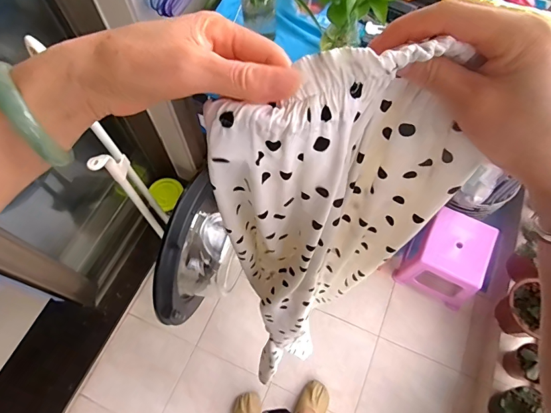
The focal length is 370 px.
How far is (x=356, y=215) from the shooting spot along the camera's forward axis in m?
0.393

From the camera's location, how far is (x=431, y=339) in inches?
52.37

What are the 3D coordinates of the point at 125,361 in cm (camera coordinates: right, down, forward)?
(-53.3, 55.2, 133.1)

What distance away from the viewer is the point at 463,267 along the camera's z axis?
125.4 centimetres

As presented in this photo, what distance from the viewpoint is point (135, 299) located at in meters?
1.413

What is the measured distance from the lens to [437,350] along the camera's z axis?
1.314 m

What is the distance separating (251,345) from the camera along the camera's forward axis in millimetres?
1326

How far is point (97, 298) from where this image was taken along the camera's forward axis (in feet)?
4.442

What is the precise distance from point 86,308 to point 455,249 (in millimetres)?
1331

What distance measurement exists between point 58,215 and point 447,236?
1.397 meters

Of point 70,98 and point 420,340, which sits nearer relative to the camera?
point 70,98

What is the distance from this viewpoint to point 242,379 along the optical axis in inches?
50.61

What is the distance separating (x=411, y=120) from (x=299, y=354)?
2.433ft

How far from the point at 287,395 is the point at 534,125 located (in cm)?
128.4

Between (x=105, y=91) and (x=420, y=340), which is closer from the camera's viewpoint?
(x=105, y=91)

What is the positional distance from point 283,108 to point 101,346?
1399mm

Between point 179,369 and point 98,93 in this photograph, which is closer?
point 98,93

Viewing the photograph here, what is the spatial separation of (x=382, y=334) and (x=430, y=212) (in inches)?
45.12

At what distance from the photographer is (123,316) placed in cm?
138.7

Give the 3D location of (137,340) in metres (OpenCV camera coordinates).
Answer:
(-0.502, 0.488, 1.362)

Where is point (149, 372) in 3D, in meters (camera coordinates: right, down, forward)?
(-0.446, 0.584, 1.317)
